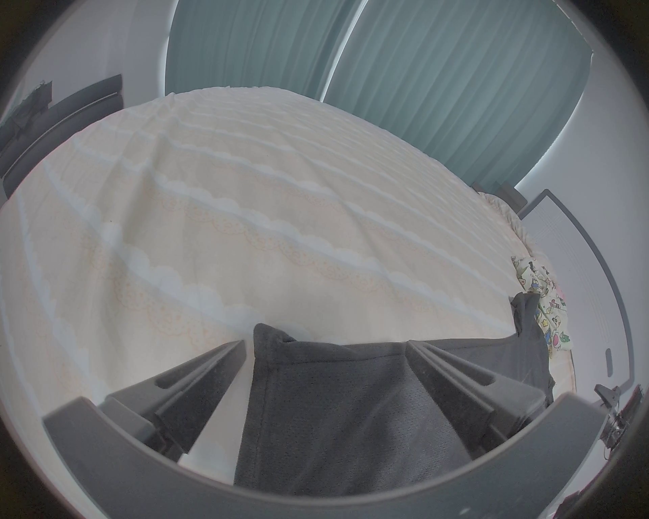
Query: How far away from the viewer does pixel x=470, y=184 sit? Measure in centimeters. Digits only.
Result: 120.8
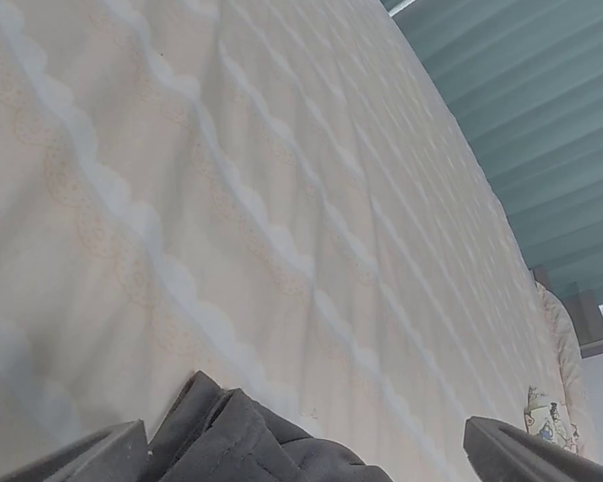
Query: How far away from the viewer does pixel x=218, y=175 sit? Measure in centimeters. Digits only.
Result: 20.1
